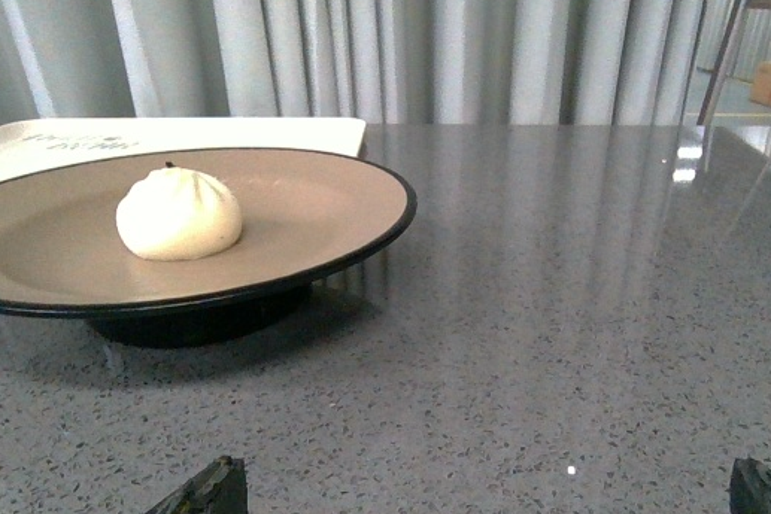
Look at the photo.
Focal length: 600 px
Operator: Is the white bun's width under 40 mm?
Robot: no
Operator: The plate at pixel (38, 246) is how far from the camera? Reply in plain English.
Robot: From the viewpoint of this photo, the plate at pixel (38, 246) is 289 mm away.
Operator: Using depth, how far is the plate at pixel (38, 246) from the white bun at pixel (178, 215)? Reply in plain English.
Robot: The direct distance between the plate at pixel (38, 246) and the white bun at pixel (178, 215) works out to 80 mm.
